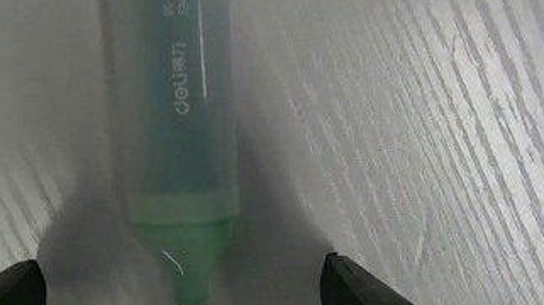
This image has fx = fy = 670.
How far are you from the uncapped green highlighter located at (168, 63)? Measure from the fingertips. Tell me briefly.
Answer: The uncapped green highlighter located at (168, 63) sits 4.6 centimeters from the gripper's fingertips.
